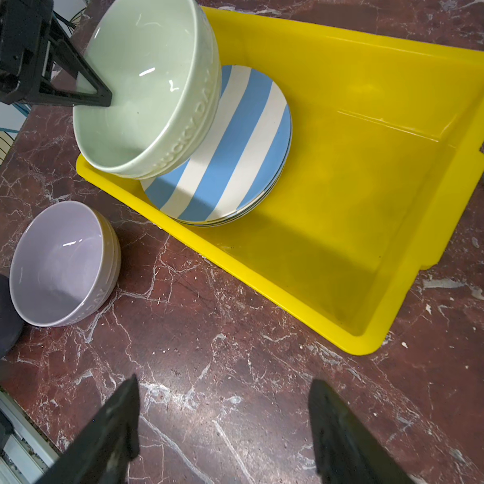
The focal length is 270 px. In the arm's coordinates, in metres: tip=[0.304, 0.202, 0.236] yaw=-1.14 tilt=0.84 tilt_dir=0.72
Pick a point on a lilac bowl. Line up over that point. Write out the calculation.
Lilac bowl: pixel (65, 266)
Spot straight below the gripper: (281, 354)
Offset right in the picture ≈ -0.327 m
Offset up in the picture ≈ 0.117 m
Picture right, in the arm's axes = (cos(yaw), sin(yaw)) = (cos(-1.14), sin(-1.14)) = (0.418, -0.909)
Picture up, in the arm's axes = (-sin(yaw), cos(yaw)) = (0.909, 0.418)
Move = offset right × picture right + offset up × picture up = -0.327 × (0.418, -0.909) + 0.117 × (0.909, 0.418) = (-0.030, 0.346) m
New position = tip + move = (0.304, 0.202) + (-0.030, 0.346) = (0.274, 0.548) m
Distance to move = √((-0.030)² + 0.346²) = 0.347 m
Lined up to begin with (within 0.02 m)? 0.347 ≥ 0.02, so no
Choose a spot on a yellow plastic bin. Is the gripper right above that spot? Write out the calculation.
Yellow plastic bin: pixel (396, 105)
Spot straight below the gripper: (281, 354)
Offset right in the picture ≈ 0.142 m
Offset up in the picture ≈ 0.232 m
Picture right, in the arm's axes = (cos(yaw), sin(yaw)) = (cos(-1.14), sin(-1.14)) = (0.418, -0.909)
Picture up, in the arm's axes = (-sin(yaw), cos(yaw)) = (0.909, 0.418)
Move = offset right × picture right + offset up × picture up = 0.142 × (0.418, -0.909) + 0.232 × (0.909, 0.418) = (0.270, -0.032) m
New position = tip + move = (0.304, 0.202) + (0.270, -0.032) = (0.574, 0.170) m
Distance to move = √(0.270² + (-0.032)²) = 0.272 m
Lined up (within 0.02 m)? 0.272 ≥ 0.02, so no
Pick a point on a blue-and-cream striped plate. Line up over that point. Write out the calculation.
Blue-and-cream striped plate: pixel (216, 187)
Spot straight below the gripper: (281, 354)
Offset right in the picture ≈ -0.059 m
Offset up in the picture ≈ 0.176 m
Picture right, in the arm's axes = (cos(yaw), sin(yaw)) = (cos(-1.14), sin(-1.14)) = (0.418, -0.909)
Picture up, in the arm's axes = (-sin(yaw), cos(yaw)) = (0.909, 0.418)
Move = offset right × picture right + offset up × picture up = -0.059 × (0.418, -0.909) + 0.176 × (0.909, 0.418) = (0.135, 0.127) m
New position = tip + move = (0.304, 0.202) + (0.135, 0.127) = (0.439, 0.329) m
Distance to move = √(0.135² + 0.127²) = 0.185 m
Lined up to begin with (within 0.02 m)? 0.185 ≥ 0.02, so no
